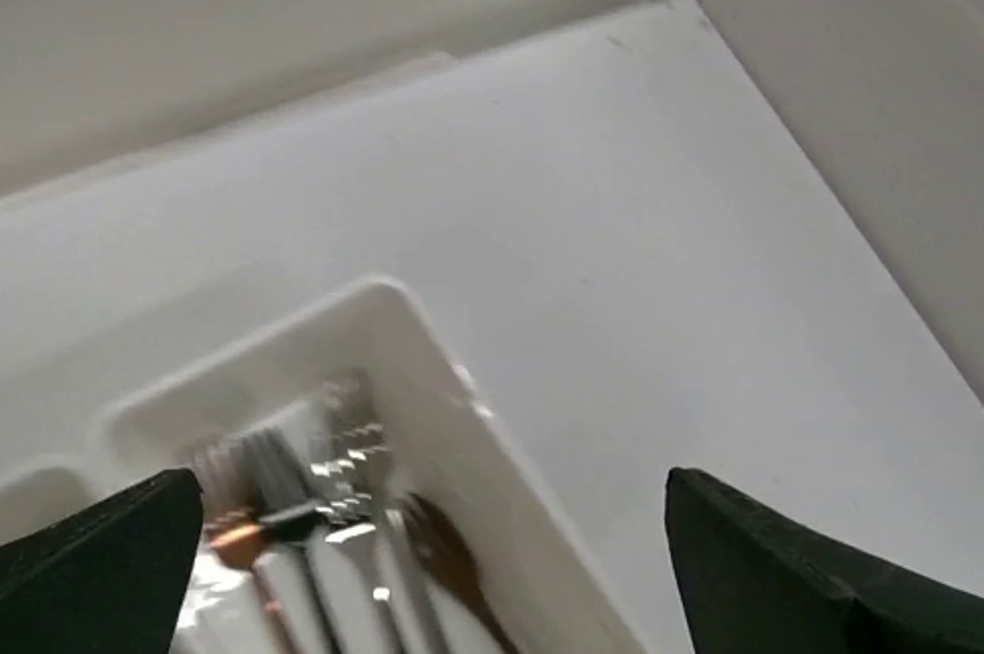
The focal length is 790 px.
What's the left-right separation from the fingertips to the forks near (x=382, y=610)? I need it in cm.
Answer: Lining my fingers up with the forks near (x=382, y=610) takes a sideways move of 3.0 centimeters left.
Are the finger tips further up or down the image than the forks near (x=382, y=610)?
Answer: In the image, the finger tips appear further up.
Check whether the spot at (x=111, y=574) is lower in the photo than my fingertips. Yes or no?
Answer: Yes.
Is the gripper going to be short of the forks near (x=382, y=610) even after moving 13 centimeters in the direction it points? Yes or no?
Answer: No
